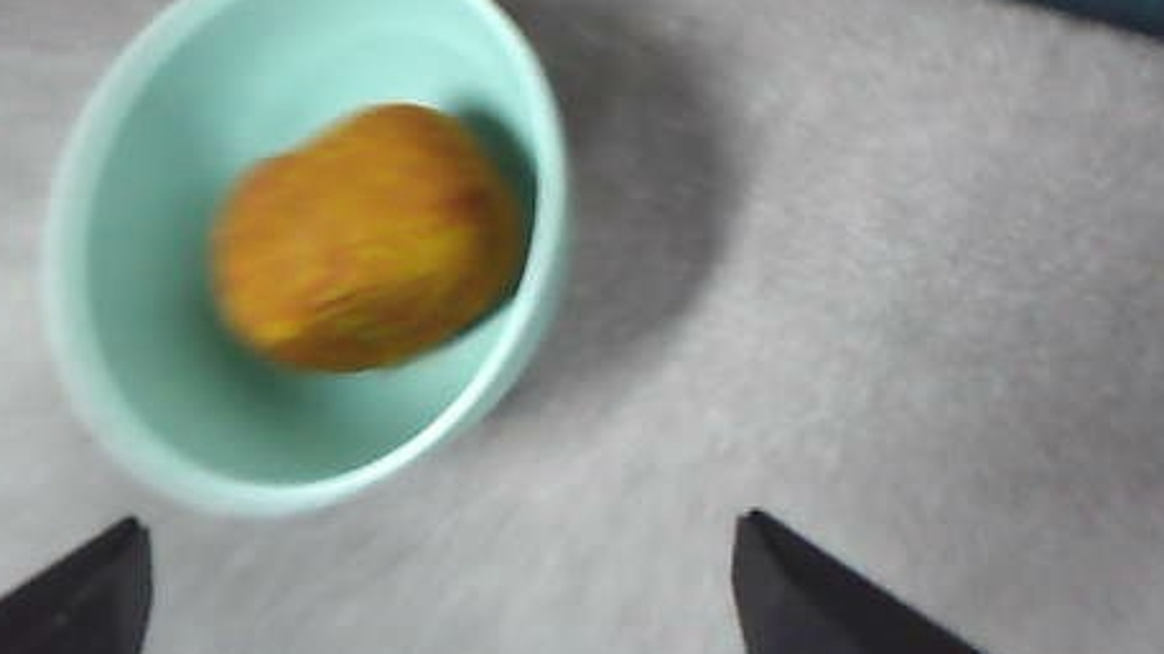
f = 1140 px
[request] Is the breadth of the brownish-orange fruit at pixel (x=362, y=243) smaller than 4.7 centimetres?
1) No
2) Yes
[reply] 1)
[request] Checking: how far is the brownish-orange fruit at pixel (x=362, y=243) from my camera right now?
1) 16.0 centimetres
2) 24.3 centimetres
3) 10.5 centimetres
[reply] 2)
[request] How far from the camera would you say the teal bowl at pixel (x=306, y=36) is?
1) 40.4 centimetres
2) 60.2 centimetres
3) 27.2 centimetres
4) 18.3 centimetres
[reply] 3)
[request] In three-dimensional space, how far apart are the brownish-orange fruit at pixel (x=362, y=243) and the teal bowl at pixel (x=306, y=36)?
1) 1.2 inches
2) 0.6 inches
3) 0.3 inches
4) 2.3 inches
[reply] 4)
